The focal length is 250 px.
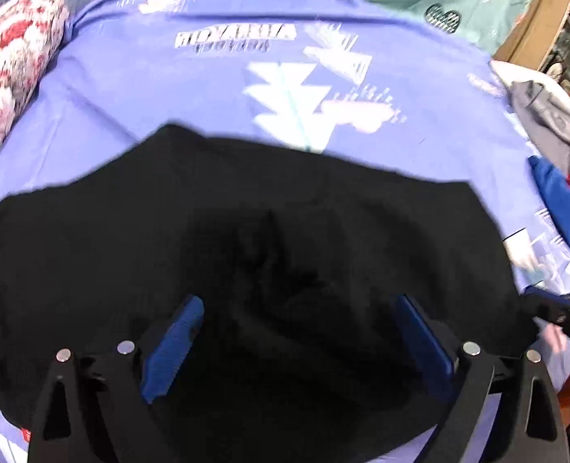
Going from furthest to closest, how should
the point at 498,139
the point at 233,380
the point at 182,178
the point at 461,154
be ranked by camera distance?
the point at 498,139
the point at 461,154
the point at 182,178
the point at 233,380

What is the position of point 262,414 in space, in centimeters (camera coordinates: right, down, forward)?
(-1.1, 8.4, 9.3)

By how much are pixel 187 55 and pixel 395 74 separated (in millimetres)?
296

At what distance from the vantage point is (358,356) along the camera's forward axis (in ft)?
0.347

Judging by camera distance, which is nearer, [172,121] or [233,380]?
[233,380]

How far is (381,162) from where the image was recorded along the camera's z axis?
21.6 centimetres

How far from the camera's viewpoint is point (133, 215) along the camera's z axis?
0.476 ft

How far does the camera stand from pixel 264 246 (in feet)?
0.472

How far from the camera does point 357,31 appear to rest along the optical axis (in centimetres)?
32.5

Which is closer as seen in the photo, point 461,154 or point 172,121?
point 172,121

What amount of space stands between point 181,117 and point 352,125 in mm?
168

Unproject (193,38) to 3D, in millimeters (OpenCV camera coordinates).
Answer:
(-130, -262, 252)

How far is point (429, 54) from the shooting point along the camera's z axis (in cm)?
35.8

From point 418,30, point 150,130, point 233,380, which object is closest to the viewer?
point 233,380

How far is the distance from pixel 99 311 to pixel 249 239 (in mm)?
107

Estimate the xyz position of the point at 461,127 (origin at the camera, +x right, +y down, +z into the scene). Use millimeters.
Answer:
(259, -153, 280)

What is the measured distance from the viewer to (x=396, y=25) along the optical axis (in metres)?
0.360

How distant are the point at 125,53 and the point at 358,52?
34.2cm

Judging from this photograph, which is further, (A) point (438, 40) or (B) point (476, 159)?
(A) point (438, 40)

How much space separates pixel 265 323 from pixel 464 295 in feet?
0.434

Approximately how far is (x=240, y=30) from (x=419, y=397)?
427 millimetres

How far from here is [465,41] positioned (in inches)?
17.25

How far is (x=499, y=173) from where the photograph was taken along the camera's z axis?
25.3 centimetres
